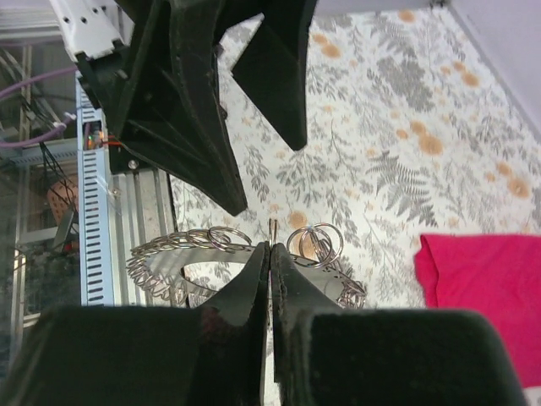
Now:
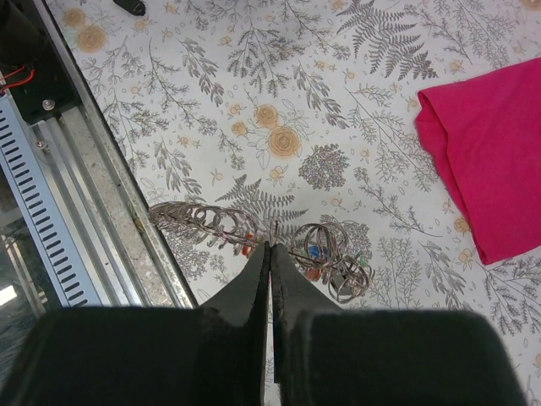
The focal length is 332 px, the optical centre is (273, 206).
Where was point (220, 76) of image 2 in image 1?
[269, 180]
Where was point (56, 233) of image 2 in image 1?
[100, 265]
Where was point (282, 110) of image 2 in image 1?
[311, 219]
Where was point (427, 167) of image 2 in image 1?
[418, 297]
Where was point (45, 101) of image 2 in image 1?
[131, 161]
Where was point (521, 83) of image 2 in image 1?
[503, 250]
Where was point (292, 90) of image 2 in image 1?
[322, 206]
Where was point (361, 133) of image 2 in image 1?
[369, 254]
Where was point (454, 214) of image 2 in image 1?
hidden
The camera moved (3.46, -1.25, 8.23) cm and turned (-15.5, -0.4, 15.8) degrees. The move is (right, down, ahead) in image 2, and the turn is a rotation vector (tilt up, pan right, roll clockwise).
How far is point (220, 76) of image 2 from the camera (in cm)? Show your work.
Same point in image 1: (269, 180)
Lens distortion: small
With the camera's turn undone = (269, 180) rotated by (15.5, 0.4, -15.8) degrees = (251, 88)
Parallax in x = 251 - 220 = 31 px
Pixels from centre = 251 - 273 = -22 px
Depth = (focal length * move right - pixels from centre * move ahead) / parallax = (332 * 3.46 - (-22) * 8.23) / 31 = (1148.72 - (-181.06)) / 31 = 1329.78 / 31 = 42.9 cm
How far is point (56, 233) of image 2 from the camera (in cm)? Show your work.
Same point in image 1: (100, 265)
Lens distortion: small
With the camera's turn undone = (100, 265) rotated by (15.5, 0.4, -15.8) degrees = (118, 219)
Parallax in x = 118 - 56 = 62 px
Pixels from centre = 118 - 273 = -155 px
Depth = (focal length * move right - pixels from centre * move ahead) / parallax = (332 * 3.46 - (-155) * 8.23) / 62 = (1148.72 - (-1275.65)) / 62 = 2424.37 / 62 = 39.1 cm
